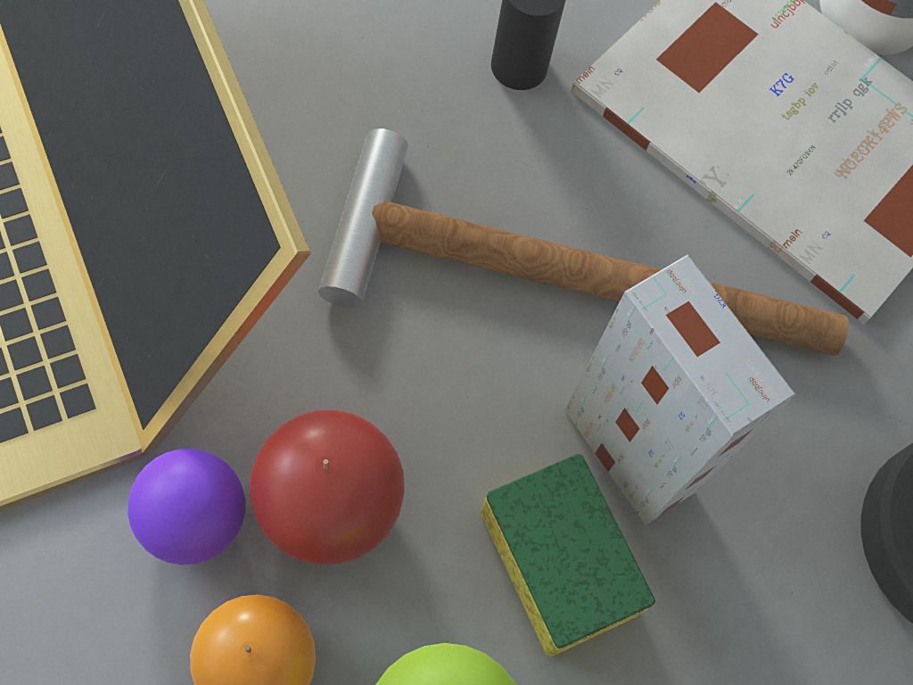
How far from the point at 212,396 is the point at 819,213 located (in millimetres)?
391

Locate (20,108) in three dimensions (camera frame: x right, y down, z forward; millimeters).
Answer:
(-267, -144, 735)

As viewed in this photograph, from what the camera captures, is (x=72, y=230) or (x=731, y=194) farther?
(x=731, y=194)

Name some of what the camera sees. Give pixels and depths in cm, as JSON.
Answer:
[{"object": "ball", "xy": [186, 507], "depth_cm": 60.4}, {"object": "hammer", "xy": [520, 256], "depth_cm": 71.1}]

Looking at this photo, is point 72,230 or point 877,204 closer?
point 72,230

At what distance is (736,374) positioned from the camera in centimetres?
53.4

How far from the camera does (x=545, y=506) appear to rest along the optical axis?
64.0 centimetres

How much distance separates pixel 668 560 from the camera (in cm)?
67.4

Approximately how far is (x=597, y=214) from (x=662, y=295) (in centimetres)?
21.6

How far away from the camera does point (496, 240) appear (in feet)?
2.336

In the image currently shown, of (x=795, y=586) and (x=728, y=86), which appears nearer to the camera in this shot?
(x=795, y=586)

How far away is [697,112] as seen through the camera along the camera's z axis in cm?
77.5

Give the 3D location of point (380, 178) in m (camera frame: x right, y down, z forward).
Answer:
(-0.046, -0.098, 0.721)

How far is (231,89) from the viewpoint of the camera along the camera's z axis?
547 mm

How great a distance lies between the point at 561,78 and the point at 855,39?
0.203m

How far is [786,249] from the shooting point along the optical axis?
74.3 cm

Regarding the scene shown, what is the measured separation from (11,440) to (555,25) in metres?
0.399

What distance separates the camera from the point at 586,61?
2.610ft
